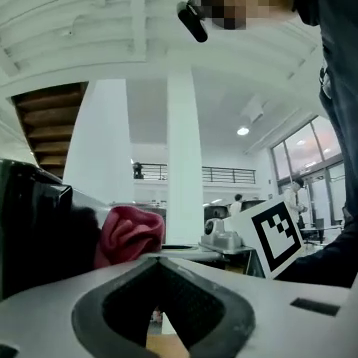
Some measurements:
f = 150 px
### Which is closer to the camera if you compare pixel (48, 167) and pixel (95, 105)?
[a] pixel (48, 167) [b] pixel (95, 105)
b

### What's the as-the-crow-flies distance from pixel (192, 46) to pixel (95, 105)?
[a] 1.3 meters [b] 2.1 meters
a

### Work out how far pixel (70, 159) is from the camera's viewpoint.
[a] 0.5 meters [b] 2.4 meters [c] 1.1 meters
c

